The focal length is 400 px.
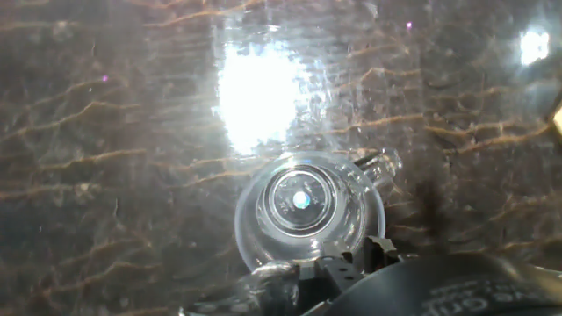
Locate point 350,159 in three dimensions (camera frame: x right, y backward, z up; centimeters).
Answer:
(5.9, -36.7, 0.1)

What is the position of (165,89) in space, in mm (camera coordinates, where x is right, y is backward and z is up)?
(-111, -364, 65)

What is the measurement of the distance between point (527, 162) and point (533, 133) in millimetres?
27

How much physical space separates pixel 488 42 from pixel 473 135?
0.086m

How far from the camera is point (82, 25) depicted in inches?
14.23

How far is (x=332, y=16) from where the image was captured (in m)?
0.364

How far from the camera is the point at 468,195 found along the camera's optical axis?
37.0 centimetres

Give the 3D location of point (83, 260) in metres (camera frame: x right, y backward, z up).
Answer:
(-0.187, -0.369, -0.092)

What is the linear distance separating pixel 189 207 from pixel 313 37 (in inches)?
7.63

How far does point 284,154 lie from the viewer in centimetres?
36.7

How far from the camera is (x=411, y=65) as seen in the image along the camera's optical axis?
366mm

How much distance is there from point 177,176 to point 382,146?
0.627ft

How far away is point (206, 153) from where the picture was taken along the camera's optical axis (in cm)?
36.7

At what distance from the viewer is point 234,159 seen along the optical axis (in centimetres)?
36.7

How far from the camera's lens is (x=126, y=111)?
0.365 meters

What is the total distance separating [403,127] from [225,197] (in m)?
0.177

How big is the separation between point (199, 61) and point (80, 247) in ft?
0.668

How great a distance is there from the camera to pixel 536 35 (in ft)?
1.202
